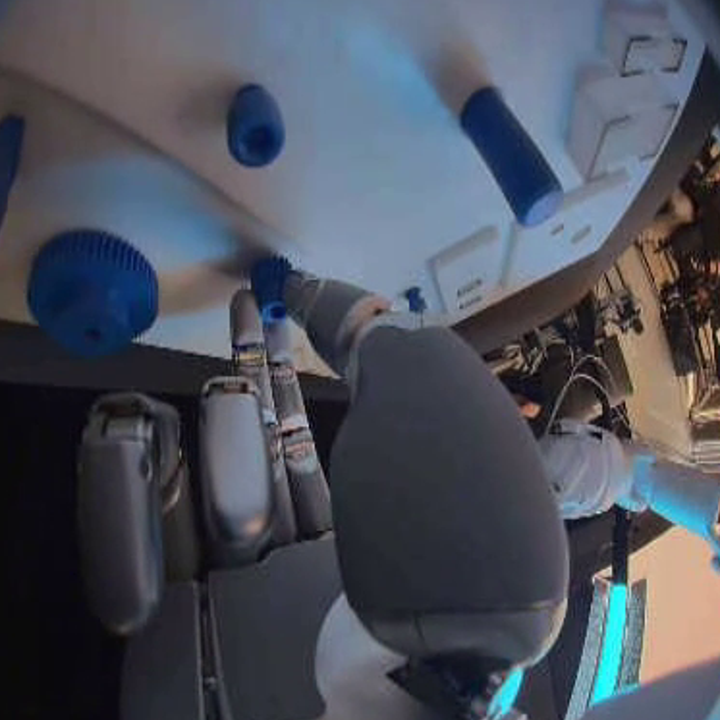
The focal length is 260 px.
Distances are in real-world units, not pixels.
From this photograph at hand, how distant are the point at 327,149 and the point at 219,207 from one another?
1.72 inches

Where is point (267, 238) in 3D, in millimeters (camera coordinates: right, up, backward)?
(-41, 44, -108)

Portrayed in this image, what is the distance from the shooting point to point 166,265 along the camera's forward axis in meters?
0.094

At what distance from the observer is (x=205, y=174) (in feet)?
0.208

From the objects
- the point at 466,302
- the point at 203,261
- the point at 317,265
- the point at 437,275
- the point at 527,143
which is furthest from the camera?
the point at 466,302

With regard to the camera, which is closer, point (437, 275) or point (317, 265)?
point (317, 265)

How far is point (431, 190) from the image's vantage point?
0.107 m

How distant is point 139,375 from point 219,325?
9.4 centimetres

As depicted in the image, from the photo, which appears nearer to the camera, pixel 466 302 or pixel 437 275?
pixel 437 275

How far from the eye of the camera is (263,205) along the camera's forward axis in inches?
3.45

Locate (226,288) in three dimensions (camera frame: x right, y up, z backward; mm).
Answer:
(-69, 31, -125)

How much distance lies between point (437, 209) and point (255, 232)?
88mm

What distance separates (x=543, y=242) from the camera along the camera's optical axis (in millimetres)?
181

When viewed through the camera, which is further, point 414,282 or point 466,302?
point 466,302

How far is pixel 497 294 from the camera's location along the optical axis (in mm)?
267

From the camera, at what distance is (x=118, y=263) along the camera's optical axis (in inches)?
2.81

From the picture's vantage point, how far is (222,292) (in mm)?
126

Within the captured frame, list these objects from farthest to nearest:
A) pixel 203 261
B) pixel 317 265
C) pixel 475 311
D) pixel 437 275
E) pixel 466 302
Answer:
pixel 475 311
pixel 466 302
pixel 437 275
pixel 317 265
pixel 203 261

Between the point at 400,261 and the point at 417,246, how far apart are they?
0.016 metres

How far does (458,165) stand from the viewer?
0.095 metres

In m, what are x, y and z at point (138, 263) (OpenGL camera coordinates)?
(-0.089, 0.034, -0.080)

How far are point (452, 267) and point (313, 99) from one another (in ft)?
0.466

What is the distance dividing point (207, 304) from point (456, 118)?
0.137m
